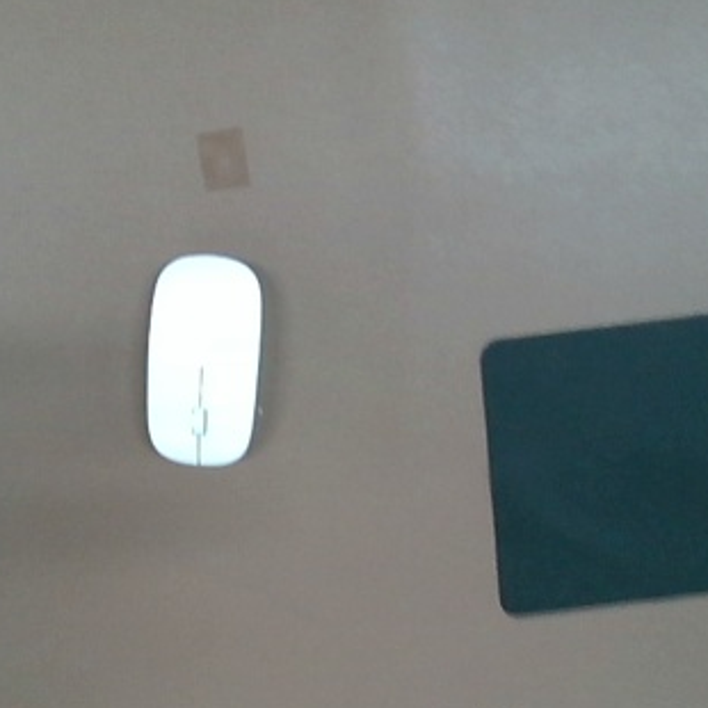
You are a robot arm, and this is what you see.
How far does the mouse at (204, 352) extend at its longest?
Roughly 112 mm.
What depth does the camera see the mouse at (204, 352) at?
Roughly 465 mm.
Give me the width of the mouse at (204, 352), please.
Roughly 59 mm.
